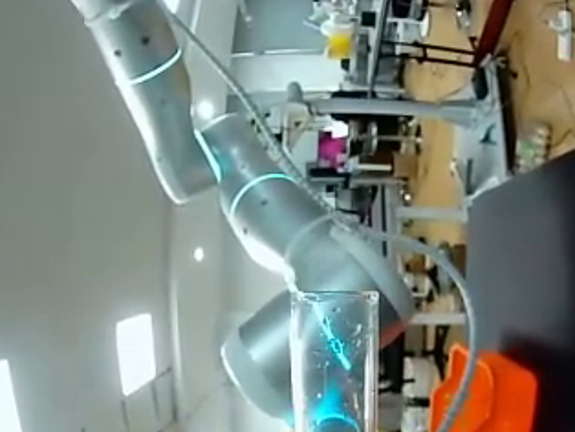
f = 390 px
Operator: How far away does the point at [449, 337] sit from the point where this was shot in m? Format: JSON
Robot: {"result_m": 2.75}
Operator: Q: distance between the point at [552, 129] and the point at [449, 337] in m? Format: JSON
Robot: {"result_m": 1.91}
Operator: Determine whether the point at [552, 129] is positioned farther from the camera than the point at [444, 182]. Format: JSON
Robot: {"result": false}
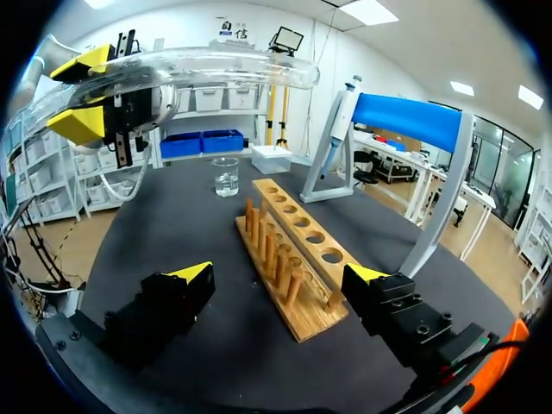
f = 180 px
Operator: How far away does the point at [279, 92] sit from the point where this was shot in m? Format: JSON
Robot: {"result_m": 2.13}
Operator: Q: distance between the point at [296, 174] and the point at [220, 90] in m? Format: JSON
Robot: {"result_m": 1.34}
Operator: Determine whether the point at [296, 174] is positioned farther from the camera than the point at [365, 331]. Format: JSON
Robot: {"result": true}
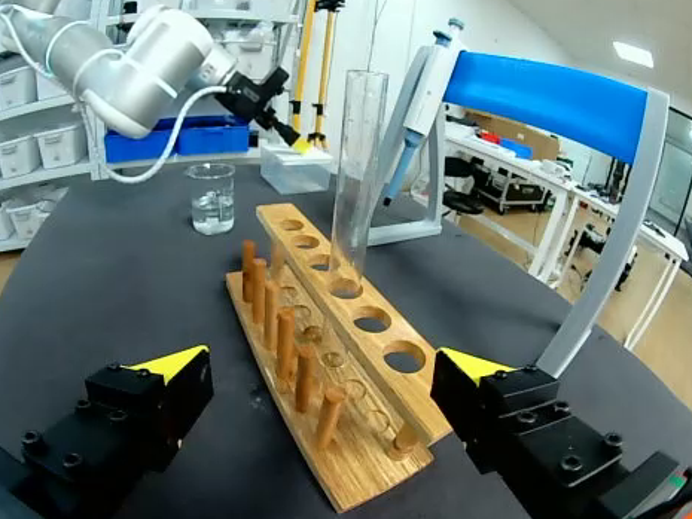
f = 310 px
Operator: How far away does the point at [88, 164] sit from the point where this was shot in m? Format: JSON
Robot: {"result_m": 1.25}
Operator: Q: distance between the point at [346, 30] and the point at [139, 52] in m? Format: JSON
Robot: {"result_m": 2.41}
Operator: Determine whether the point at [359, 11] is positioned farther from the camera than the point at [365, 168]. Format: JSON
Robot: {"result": true}
